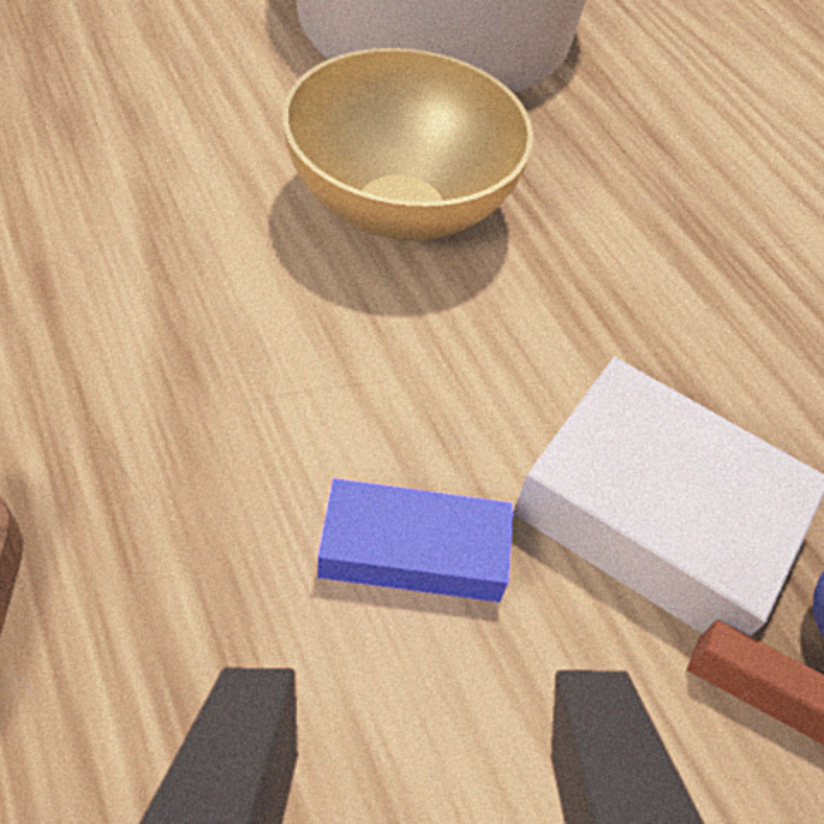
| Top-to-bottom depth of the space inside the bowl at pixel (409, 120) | 45 mm |
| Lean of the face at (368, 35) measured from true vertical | 4° |
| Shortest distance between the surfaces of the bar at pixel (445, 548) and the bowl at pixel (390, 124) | 108 mm |
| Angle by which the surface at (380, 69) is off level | 79° |
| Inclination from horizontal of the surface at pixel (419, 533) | 0° |
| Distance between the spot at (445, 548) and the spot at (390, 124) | 218 mm |
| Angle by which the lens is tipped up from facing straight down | 36° |
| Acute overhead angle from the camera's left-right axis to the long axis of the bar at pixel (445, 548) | 6° |
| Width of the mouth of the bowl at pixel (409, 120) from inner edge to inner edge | 100 mm |
